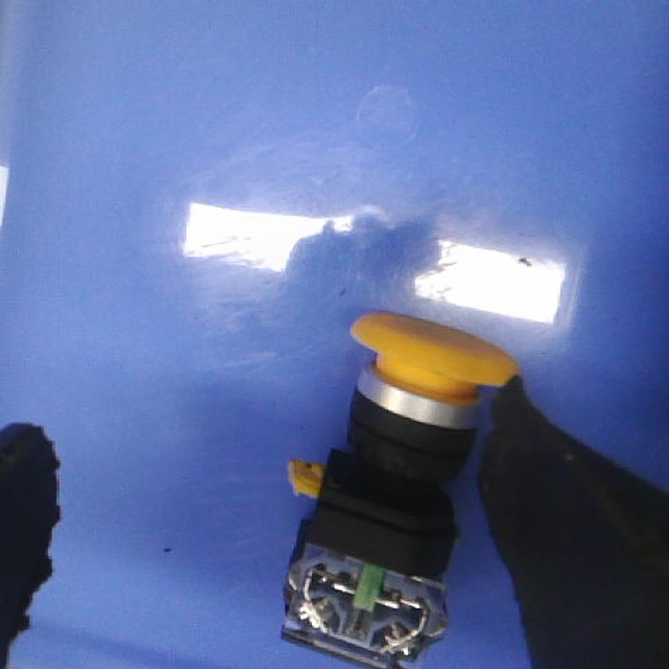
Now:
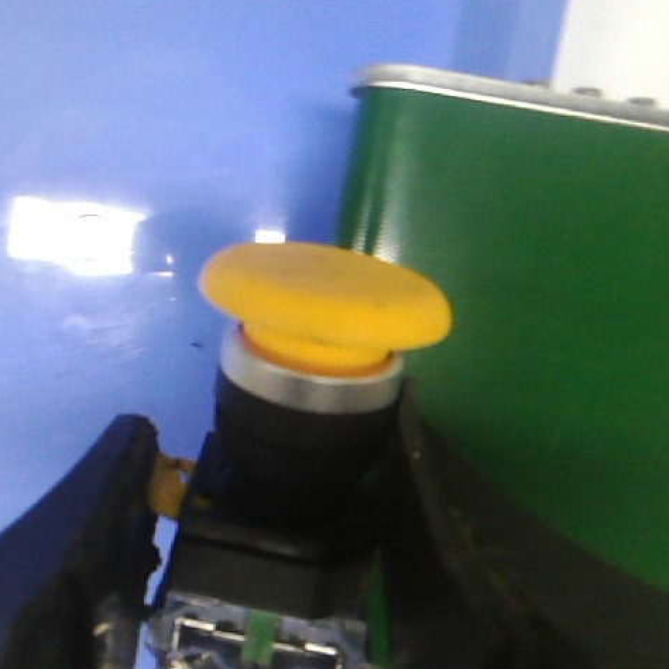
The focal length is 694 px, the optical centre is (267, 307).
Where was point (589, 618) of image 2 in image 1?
on the gripper
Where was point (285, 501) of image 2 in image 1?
moved
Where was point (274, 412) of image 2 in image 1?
moved
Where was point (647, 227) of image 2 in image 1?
out of view
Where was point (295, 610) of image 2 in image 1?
moved
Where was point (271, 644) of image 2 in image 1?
moved
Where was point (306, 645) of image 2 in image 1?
moved
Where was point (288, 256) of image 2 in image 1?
moved
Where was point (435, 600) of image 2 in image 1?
on the gripper
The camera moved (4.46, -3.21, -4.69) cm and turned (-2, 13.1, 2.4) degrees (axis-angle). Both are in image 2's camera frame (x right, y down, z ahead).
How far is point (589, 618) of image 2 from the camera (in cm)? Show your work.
Match in image 1: it moves with the camera, so can't triangulate
Depth ≈ 6.3 cm
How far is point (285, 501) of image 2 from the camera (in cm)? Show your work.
Match in image 1: it moved, so can't triangulate
Depth ≈ 11.4 cm
